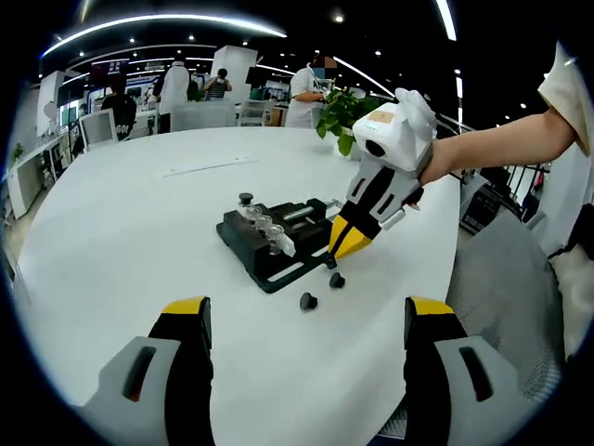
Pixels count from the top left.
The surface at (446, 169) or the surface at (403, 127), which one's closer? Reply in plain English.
Pretty sure it's the surface at (403, 127).
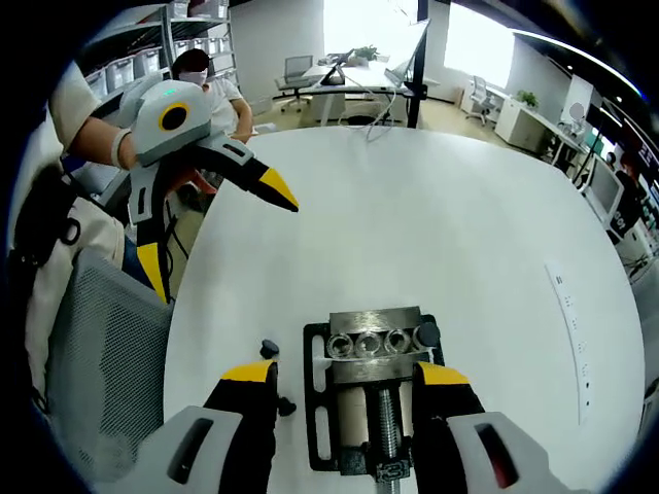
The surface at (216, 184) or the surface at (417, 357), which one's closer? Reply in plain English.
Pretty sure it's the surface at (417, 357).
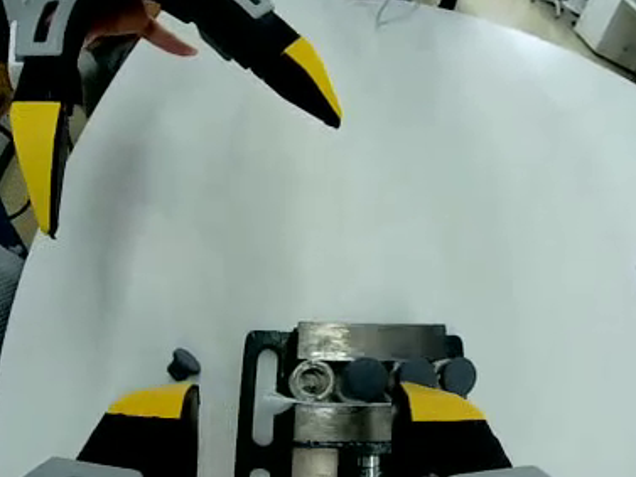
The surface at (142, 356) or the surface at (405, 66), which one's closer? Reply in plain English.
Pretty sure it's the surface at (142, 356).
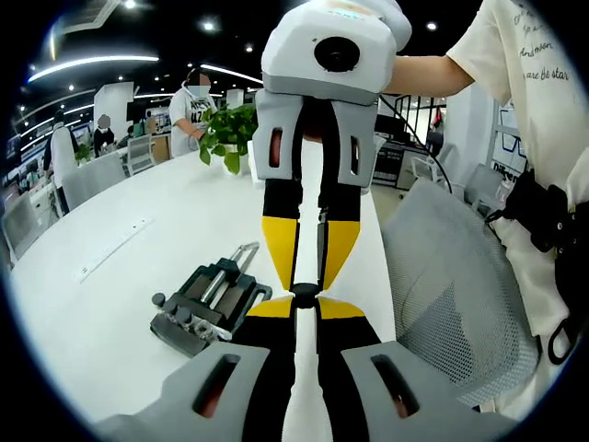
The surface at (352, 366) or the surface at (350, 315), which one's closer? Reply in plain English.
Pretty sure it's the surface at (352, 366).
